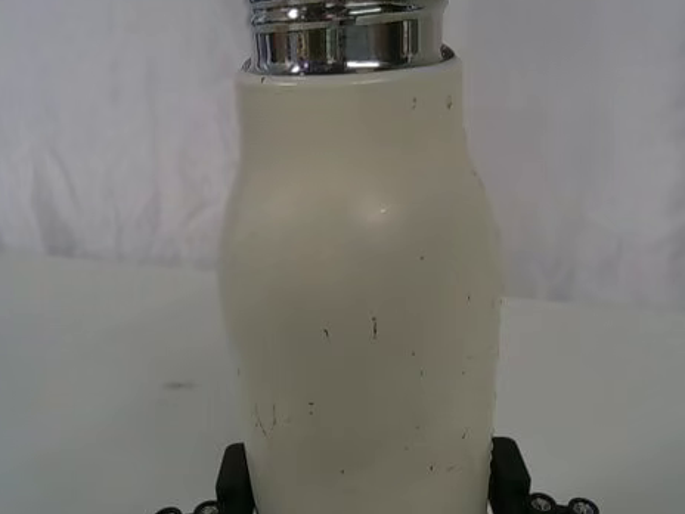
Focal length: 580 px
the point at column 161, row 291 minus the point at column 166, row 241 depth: -10.5 centimetres
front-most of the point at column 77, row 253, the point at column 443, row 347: The point at column 443, row 347
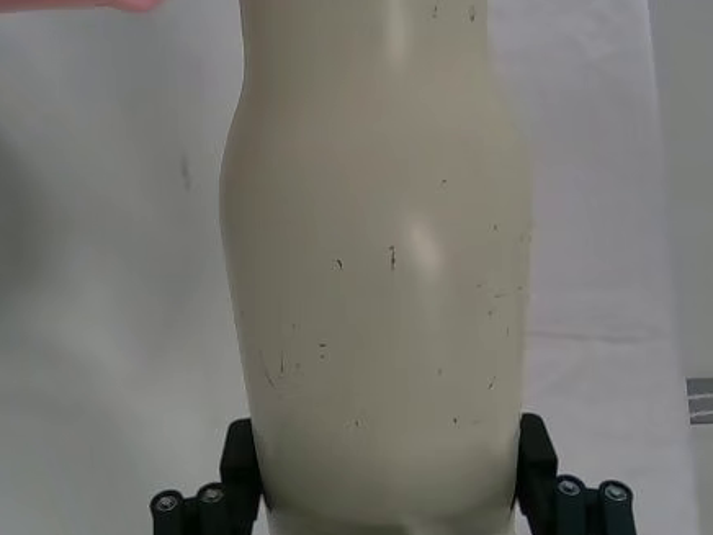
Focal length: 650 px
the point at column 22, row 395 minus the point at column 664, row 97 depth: -45.7 centimetres
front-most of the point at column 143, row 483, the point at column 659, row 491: The point at column 143, row 483
